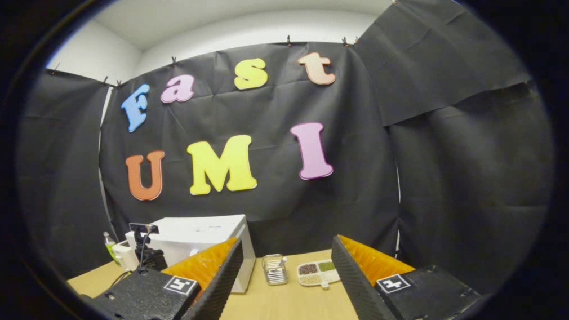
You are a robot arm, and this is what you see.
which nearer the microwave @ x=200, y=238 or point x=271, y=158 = microwave @ x=200, y=238
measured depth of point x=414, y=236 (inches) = 25.8
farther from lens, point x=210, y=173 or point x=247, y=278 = point x=210, y=173
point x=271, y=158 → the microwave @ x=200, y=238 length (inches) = 21.1
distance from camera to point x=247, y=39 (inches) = 40.6
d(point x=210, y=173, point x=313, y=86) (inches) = 29.9
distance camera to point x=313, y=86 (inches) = 36.3
